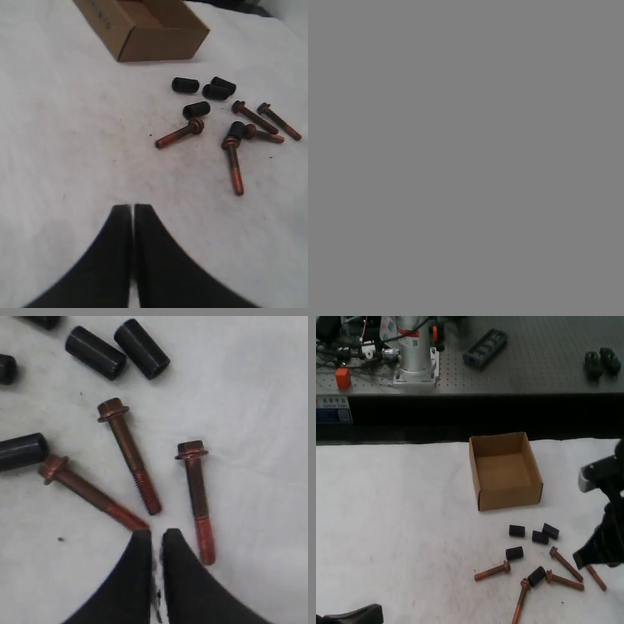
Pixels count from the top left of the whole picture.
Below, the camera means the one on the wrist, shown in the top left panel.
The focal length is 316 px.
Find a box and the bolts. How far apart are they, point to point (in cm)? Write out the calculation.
Box: at (142, 29), depth ≈ 38.0 cm
Bolts: at (180, 135), depth ≈ 35.1 cm
Difference across the image ≈ 13.4 cm
Depth difference = 38.0 - 35.1 = 2.9 cm
Distance = sqrt(difference across the image^2 + depth difference^2) = sqrt(13.4^2 + 2.9^2) = 13.7 cm
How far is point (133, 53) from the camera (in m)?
0.407
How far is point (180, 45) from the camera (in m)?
0.452
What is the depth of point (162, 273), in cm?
7.3
